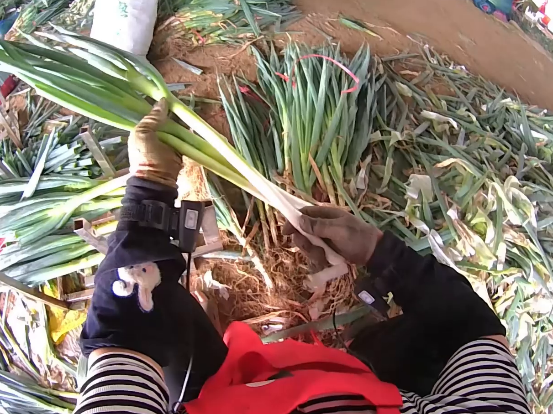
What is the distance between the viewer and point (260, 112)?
1140mm

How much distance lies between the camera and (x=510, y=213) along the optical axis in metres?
0.679

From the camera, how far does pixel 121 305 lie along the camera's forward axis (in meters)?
0.268

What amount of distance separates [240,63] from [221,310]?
119.0cm

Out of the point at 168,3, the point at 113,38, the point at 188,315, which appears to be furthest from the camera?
the point at 168,3

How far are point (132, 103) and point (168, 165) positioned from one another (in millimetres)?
115

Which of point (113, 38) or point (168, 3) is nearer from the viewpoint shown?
point (113, 38)

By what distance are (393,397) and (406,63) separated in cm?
174.9

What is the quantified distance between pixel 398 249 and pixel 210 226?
436 mm

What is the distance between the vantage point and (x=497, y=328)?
0.931 feet

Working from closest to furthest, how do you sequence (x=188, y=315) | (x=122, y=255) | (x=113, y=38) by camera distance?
(x=122, y=255), (x=188, y=315), (x=113, y=38)

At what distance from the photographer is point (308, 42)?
57.34 inches

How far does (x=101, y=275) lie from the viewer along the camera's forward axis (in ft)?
0.924

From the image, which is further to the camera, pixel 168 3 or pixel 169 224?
pixel 168 3

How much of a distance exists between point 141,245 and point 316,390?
0.799 feet

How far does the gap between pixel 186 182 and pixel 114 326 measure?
0.502m

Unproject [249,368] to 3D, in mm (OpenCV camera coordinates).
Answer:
(-41, 258, 390)

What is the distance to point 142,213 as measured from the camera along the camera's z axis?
1.043ft

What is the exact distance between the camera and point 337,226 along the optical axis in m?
0.372

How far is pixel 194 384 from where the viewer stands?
0.333m

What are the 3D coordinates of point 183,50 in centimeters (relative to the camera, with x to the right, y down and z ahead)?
(-51.9, -87.3, 133.3)

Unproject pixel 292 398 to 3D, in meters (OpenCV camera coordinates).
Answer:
(0.016, 0.185, 0.224)
